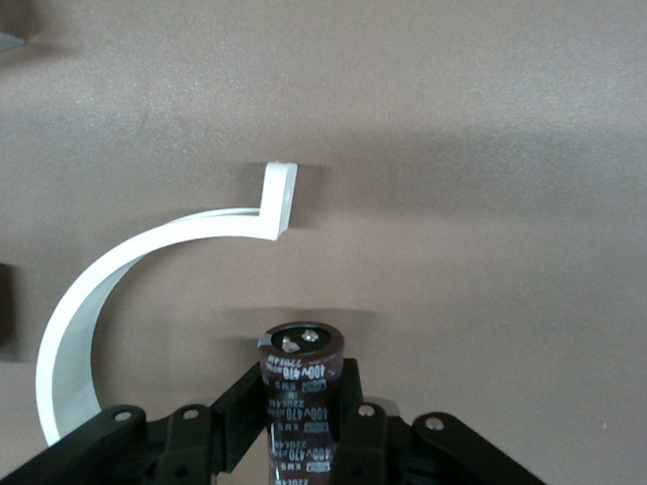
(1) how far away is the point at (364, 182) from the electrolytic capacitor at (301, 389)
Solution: 79 mm
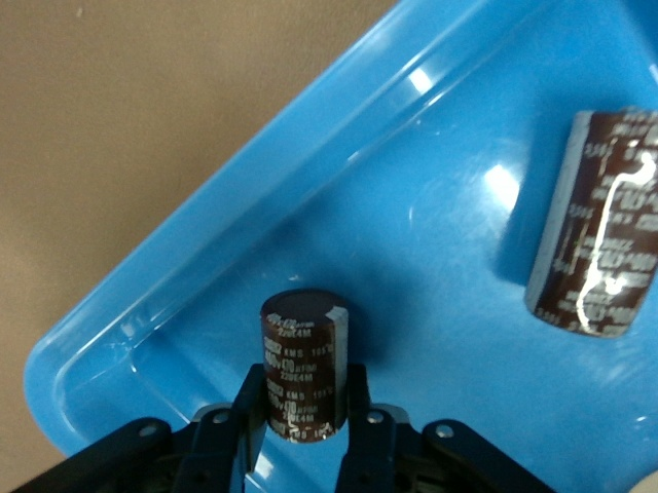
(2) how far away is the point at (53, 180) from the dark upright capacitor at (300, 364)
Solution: 115 mm
